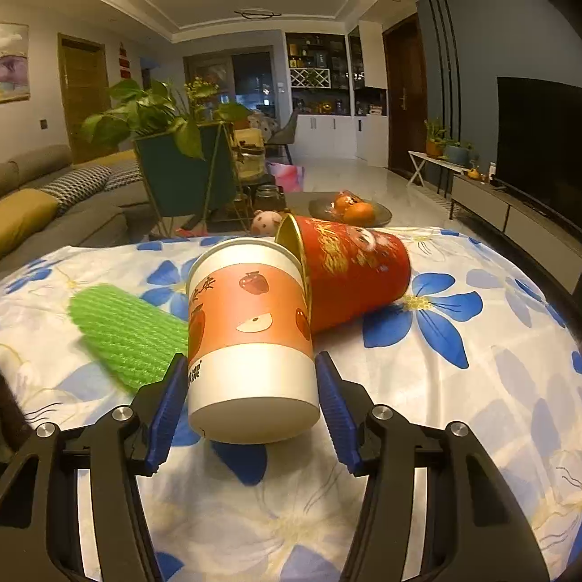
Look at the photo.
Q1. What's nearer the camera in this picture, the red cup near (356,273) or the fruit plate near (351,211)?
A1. In the depth comparison of the red cup near (356,273) and the fruit plate near (351,211), the closer one is the red cup.

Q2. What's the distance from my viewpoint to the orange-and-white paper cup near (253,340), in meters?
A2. The z-distance from the camera to the orange-and-white paper cup near (253,340) is 0.098 m.

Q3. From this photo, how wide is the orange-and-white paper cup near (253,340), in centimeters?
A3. To grasp the orange-and-white paper cup near (253,340), the gripper must open about 5.0 cm.

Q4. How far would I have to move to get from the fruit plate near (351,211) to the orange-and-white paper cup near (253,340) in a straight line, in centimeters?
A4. The actual distance between the fruit plate near (351,211) and the orange-and-white paper cup near (253,340) is close to 61.9 cm.

